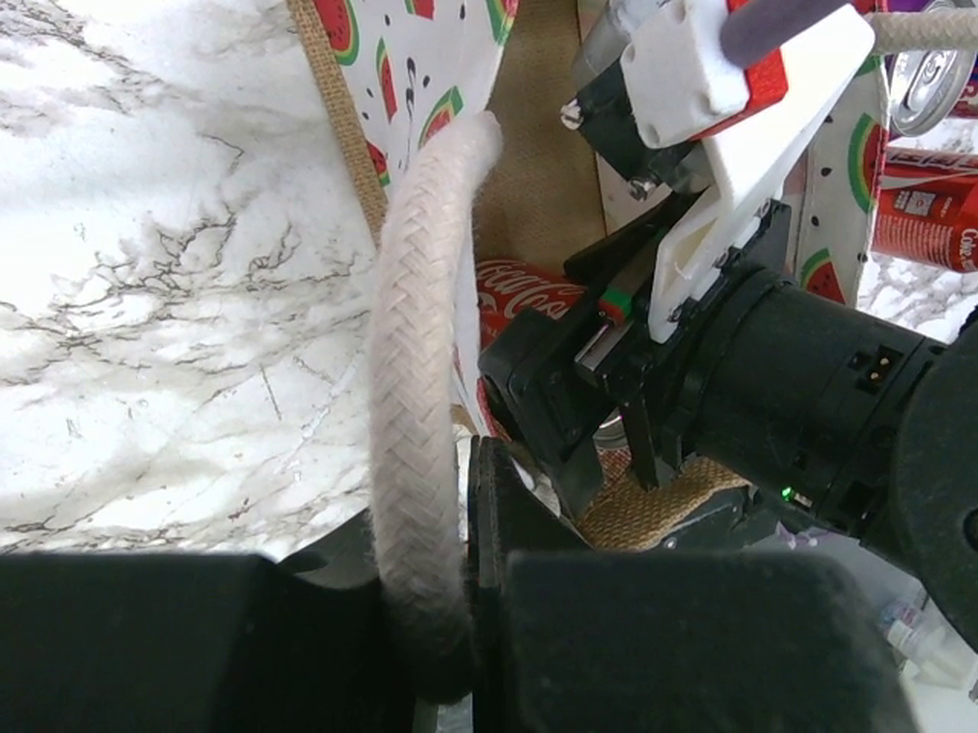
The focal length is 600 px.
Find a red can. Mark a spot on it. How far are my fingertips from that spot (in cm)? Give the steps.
Where the fingertips would meet: at (465, 449), depth ≈ 14.9 cm
Red can: at (928, 190), depth ≈ 34.0 cm
Forward = object depth − fingertip depth = 34.0 − 14.9 = 19.1 cm
Right of the fingertips ≈ 25.6 cm
Down from the fingertips ≈ -12.5 cm
Straight-line distance = √(forward² + right² + down²) = √(19.1² + 25.6² + (-12.5)²) = 34.3 cm
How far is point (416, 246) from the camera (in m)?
0.07
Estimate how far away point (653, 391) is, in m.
0.16
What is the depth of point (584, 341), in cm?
16.0
